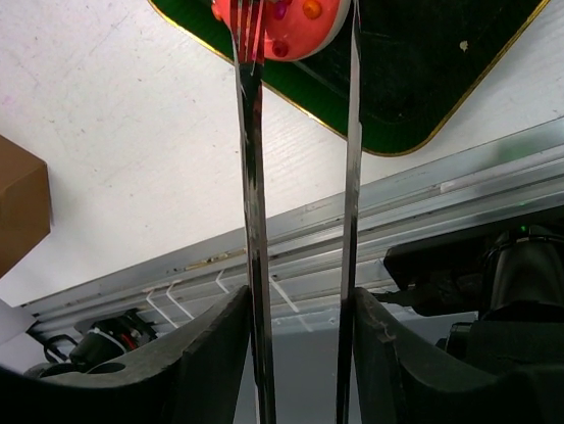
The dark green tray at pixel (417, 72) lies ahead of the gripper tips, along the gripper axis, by 12.2cm.
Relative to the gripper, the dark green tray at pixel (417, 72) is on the right.
